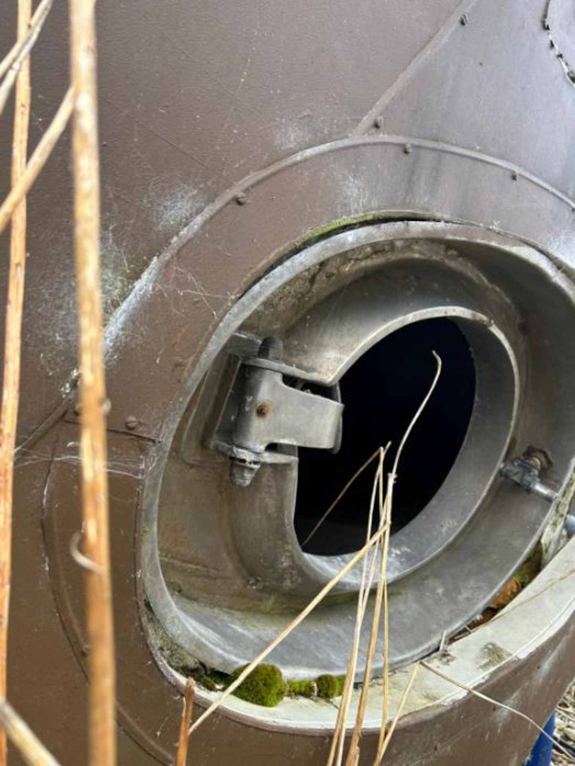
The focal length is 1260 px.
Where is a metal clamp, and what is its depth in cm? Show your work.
Pixel: (273, 414)
Endpoints: (224, 453), (337, 387)
Size in the image = sqrt((337 - 224)**2 + (453 - 387)**2) = 131 px
Real size ~ 11.7 cm
Distance from the camera = focal length * real size / size in the image = 1260 * 11.7 / 131 = 112.5 cm
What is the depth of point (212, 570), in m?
1.21
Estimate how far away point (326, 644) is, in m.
1.27
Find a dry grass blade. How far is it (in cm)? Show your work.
Pixel: (390, 504)
Endpoints: (377, 752), (433, 354)
Size in the image = sqrt((433 - 377)**2 + (752 - 354)**2) = 402 px
Real size ~ 34.0 cm
Distance from the camera = focal length * real size / size in the image = 1260 * 34.0 / 402 = 106.6 cm
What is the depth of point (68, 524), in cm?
92.8
